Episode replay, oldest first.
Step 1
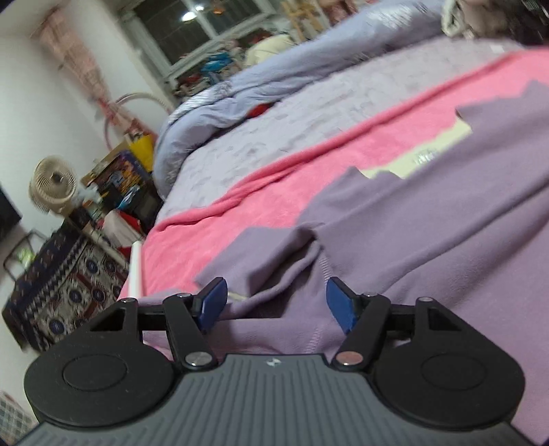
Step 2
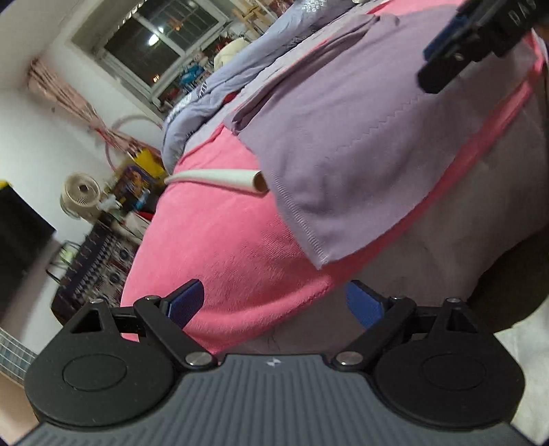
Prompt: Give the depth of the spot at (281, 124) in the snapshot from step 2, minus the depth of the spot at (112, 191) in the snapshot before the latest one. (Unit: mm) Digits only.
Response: -1170

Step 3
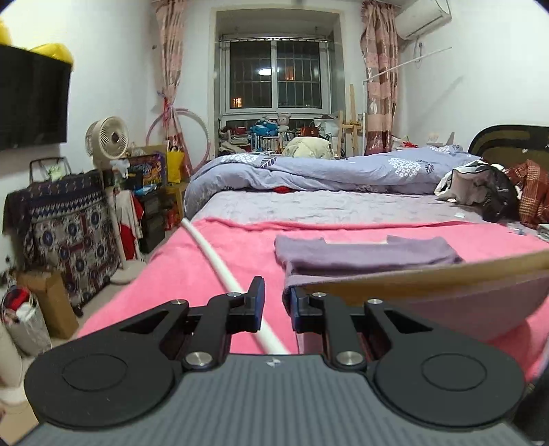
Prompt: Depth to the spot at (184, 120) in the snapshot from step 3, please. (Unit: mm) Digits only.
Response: 2438

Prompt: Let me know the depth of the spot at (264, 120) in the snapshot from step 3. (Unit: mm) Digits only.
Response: 3123

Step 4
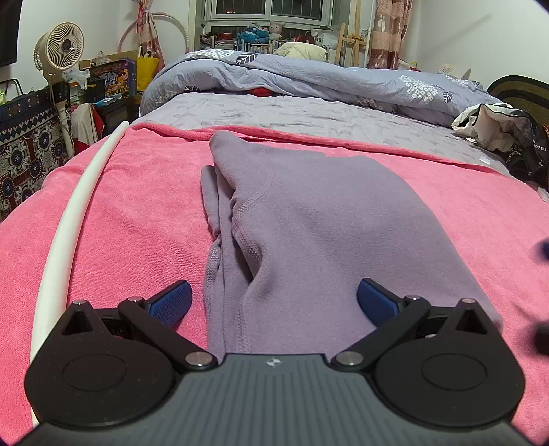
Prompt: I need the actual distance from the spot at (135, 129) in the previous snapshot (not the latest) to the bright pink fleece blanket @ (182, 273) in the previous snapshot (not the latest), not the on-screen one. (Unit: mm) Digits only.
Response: 2381

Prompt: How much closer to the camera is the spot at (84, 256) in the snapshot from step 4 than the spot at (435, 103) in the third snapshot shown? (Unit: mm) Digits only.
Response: 1850

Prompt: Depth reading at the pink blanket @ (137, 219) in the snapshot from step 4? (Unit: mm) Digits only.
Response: 189

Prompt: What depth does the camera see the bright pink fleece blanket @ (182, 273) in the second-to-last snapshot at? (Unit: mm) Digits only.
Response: 402

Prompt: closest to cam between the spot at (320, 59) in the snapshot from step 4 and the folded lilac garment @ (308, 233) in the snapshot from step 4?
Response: folded lilac garment @ (308, 233) in the snapshot from step 4

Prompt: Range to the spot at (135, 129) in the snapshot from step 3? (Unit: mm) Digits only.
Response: 2161

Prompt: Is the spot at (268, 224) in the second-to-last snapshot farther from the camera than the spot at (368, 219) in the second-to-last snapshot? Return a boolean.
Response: false

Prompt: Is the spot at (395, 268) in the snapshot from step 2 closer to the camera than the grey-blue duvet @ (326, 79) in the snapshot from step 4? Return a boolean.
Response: true

